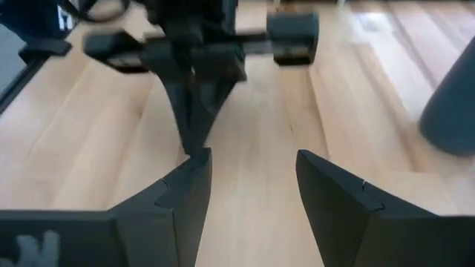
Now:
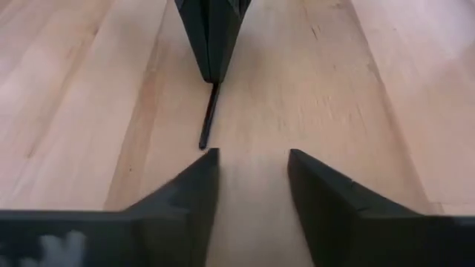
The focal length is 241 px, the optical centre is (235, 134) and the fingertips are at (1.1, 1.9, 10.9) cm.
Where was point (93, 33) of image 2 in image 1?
[138, 114]
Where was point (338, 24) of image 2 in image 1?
[307, 124]
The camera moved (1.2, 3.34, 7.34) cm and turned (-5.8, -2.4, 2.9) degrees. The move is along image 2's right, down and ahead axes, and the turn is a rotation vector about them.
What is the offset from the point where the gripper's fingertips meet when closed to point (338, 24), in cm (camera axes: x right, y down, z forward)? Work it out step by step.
In image 1: (307, 124)
Lens distortion: small
Corrected for the turn = (307, 124) rotated by (5.8, 2.4, -2.9) degrees = (318, 95)
Disparity in y = 95 - 24 = 71 px
Pixels from centre = 95 - 134 = -39 px
Depth = (focal length * move down - pixels from centre * move ahead) / disparity = (241 * 3.34 - (-39) * 7.34) / 71 = (804.94 - (-286.26)) / 71 = 1091.2 / 71 = 15.4 cm
Right of the camera = (x - centre x) * depth / focal length = (338 - 235) * 15.4 / 241 = 6.6 cm
Down from the camera = (y - centre y) * depth / focal length = (24 - 134) * 15.4 / 241 = -7.0 cm
Offset = (right, down, depth) - fingertips = (6.6, -7.0, 15.4) - (1.1, 1.9, 10.9) = (5.5, -8.9, 4.5) cm
Between the fingers? no
